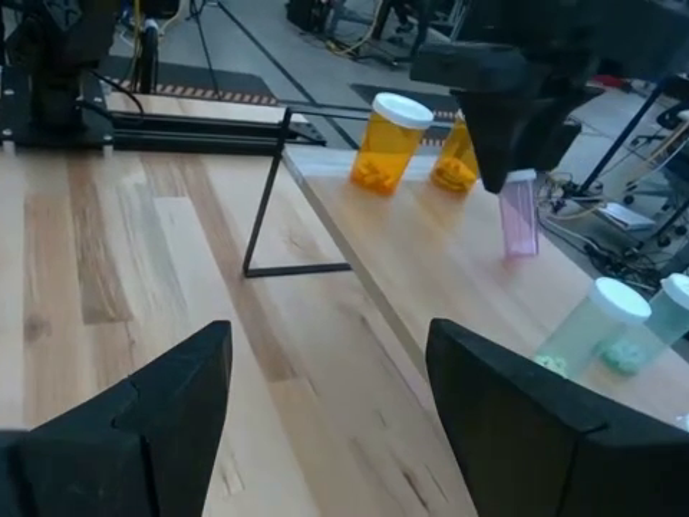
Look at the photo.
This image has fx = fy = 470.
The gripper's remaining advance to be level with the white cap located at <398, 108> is 25.9 centimeters.
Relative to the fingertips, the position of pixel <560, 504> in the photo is lower.
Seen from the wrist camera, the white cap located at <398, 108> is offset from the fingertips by 6.9 centimeters right.
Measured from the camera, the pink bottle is 32.9 centimeters away.
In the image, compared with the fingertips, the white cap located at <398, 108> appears higher.
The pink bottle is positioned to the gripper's right.
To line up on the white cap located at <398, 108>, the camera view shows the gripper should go up.
